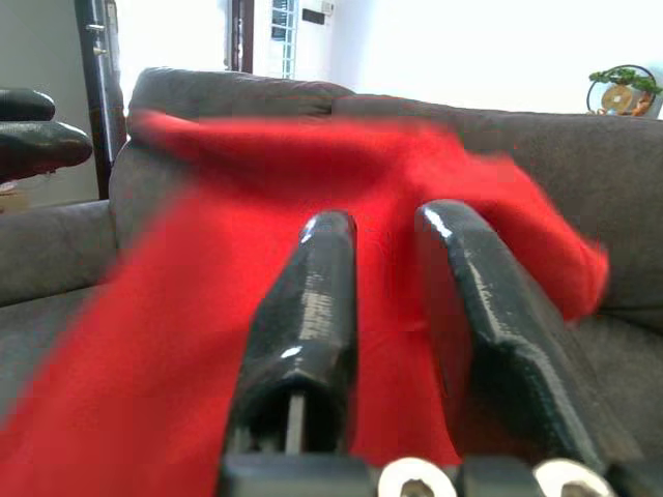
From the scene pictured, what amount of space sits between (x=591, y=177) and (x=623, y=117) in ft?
0.233

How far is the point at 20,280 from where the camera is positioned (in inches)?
34.49

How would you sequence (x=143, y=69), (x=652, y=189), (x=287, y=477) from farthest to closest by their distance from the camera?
(x=143, y=69) > (x=652, y=189) > (x=287, y=477)

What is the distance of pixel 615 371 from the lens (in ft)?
1.409

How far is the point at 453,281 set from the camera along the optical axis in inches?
2.59

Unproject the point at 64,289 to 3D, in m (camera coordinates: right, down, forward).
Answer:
(-0.584, 0.101, 0.927)

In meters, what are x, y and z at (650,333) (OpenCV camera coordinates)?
(0.328, 0.092, 0.428)

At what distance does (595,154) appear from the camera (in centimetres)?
43.1

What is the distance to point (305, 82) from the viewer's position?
2.627 feet

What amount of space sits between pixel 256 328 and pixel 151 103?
1.024m

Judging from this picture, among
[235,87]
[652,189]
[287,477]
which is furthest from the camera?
[235,87]

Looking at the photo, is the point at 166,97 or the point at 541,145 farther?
the point at 166,97

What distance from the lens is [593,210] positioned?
1.412 ft

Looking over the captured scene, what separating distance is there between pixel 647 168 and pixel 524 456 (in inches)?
17.81

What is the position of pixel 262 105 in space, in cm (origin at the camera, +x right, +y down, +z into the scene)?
(-12.7, -26.3, 79.8)

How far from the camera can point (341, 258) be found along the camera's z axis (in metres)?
0.070

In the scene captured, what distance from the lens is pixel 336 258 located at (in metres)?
0.070

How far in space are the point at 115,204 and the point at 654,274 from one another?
3.493 feet

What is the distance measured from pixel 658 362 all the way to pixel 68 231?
1.110 m

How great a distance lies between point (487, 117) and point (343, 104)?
0.285 meters

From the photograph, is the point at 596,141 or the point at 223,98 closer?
the point at 596,141

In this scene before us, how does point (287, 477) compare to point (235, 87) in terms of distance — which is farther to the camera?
point (235, 87)

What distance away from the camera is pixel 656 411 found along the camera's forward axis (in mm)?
406
